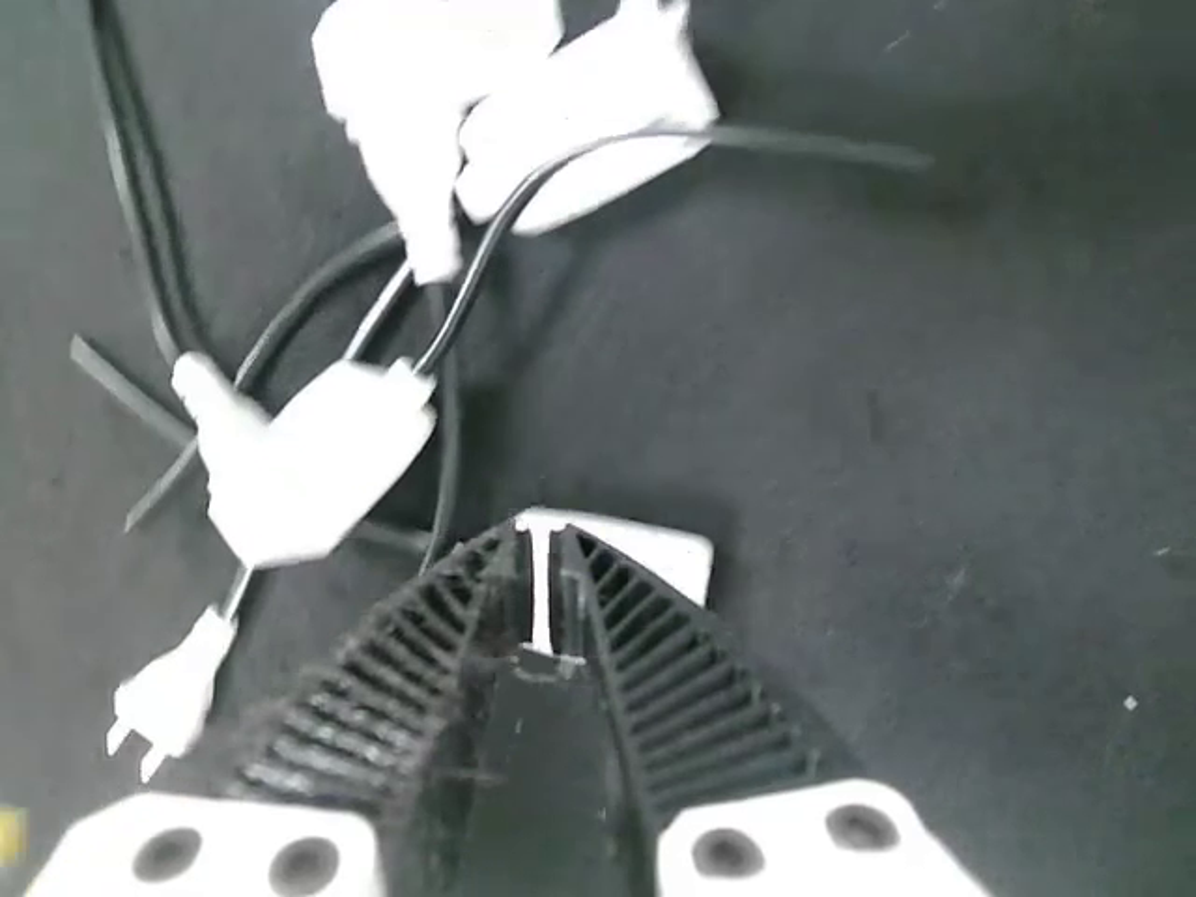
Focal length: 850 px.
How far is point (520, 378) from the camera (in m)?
0.211
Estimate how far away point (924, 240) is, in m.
0.186
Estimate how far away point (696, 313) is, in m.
0.199
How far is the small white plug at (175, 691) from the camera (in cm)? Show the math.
True size ≈ 2.3 cm
Opposite edges: (149, 665), (205, 721)
Apparent size = √((205 − 149)² + (721 − 665)²) = 79 px
Depth = focal length × true size ÷ apparent size = 850 × 2.3 ÷ 79 = 24.7 cm
